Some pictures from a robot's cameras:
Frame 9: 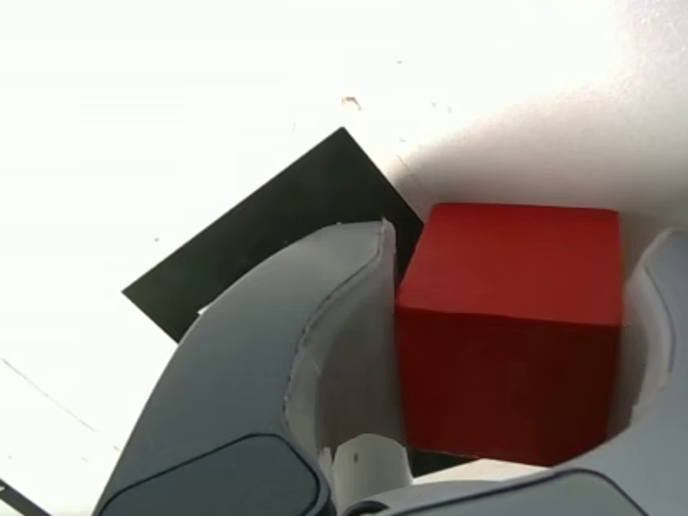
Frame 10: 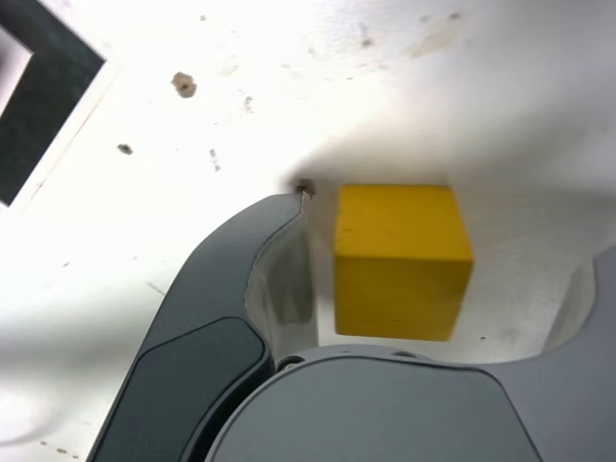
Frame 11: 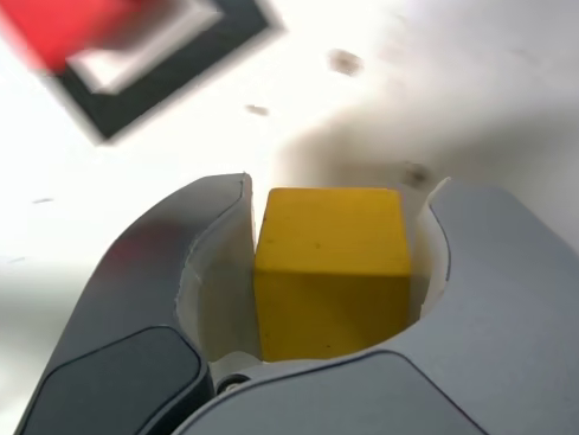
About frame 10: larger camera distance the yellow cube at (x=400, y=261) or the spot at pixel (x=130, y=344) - the spot at pixel (x=130, y=344)
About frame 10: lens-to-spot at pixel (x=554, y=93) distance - 11.2 cm
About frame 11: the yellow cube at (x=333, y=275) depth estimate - 11.1 cm
